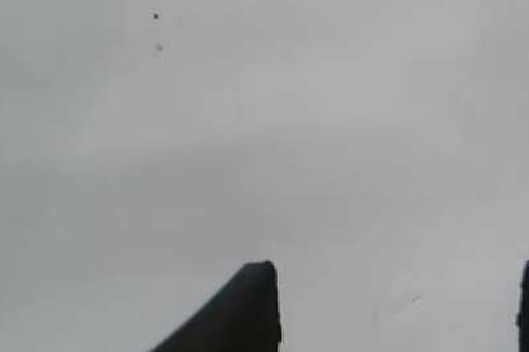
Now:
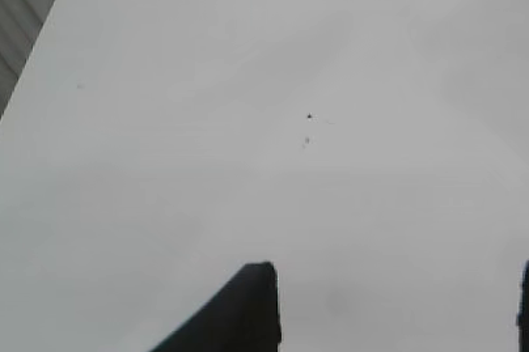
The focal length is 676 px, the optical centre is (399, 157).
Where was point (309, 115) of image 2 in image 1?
[155, 16]
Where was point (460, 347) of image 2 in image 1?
[366, 251]
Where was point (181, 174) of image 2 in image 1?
[17, 107]
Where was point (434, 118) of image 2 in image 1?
out of view
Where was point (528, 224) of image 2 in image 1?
[422, 104]
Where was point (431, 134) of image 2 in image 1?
[303, 14]
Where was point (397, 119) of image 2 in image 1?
[261, 2]
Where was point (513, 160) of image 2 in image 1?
[398, 32]
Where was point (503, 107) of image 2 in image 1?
out of view
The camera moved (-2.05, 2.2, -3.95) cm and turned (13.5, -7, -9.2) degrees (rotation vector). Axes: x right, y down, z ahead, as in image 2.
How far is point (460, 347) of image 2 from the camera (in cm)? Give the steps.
In image 1: (366, 251)
Lens distortion: small
With the camera's turn undone = (366, 251) rotated by (-13.5, 7, 9.2) degrees = (420, 421)
Disparity in y = 421 − 347 = 74 px
Pixels from centre = 421 − 157 = 264 px
Depth = (focal length × move down − pixels from centre × move ahead) ÷ disparity = (676 × 2.2 − 264 × (-3.95)) ÷ 74 = (1487.2 − (-1042.8)) ÷ 74 = 2530 ÷ 74 = 34.2 cm
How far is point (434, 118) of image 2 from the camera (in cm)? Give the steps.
In image 1: out of view, so can't triangulate
Depth by eye ≈ 43.2 cm
